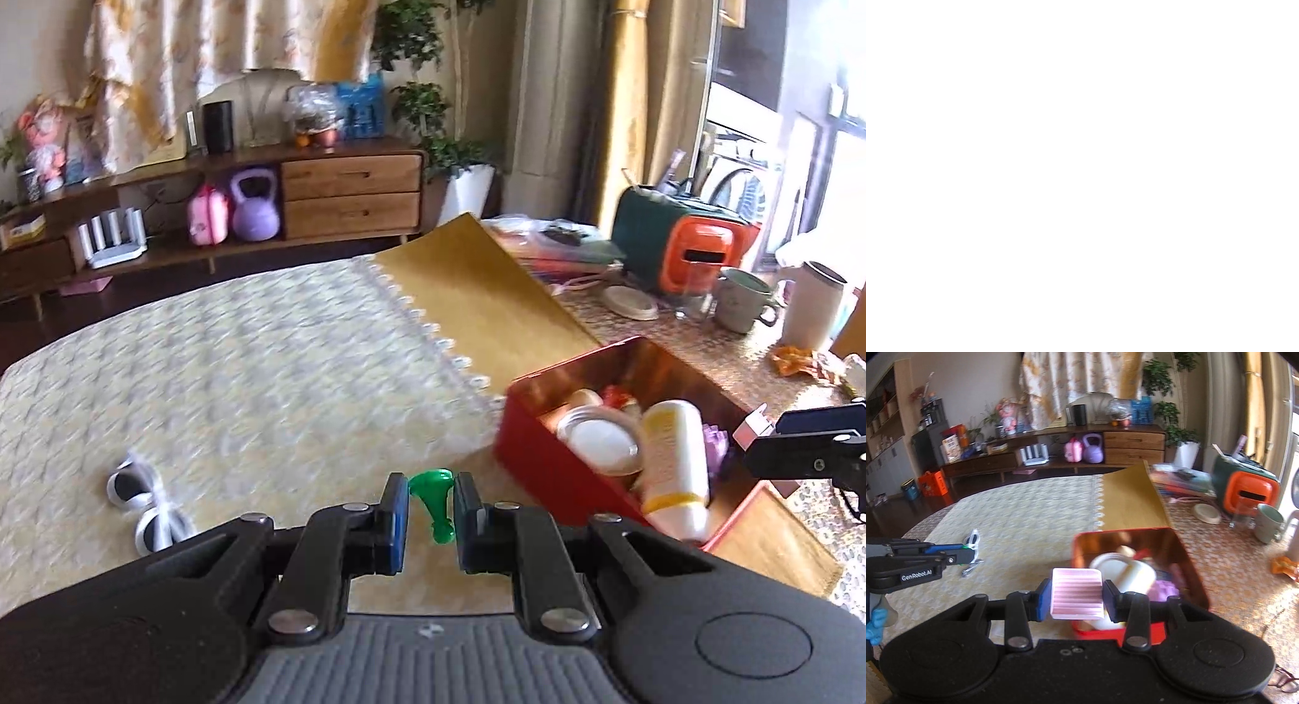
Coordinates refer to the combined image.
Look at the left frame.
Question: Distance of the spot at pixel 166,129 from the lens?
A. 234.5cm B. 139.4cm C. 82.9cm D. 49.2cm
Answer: B.

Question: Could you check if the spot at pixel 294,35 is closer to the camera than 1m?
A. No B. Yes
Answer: A.

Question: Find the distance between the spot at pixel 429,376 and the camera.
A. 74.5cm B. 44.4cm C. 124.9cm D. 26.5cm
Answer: B.

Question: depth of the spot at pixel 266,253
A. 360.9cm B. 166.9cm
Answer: B.

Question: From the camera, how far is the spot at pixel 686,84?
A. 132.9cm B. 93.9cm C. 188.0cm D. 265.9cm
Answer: A.

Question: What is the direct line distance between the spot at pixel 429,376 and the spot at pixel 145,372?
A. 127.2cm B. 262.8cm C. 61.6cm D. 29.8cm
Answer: D.

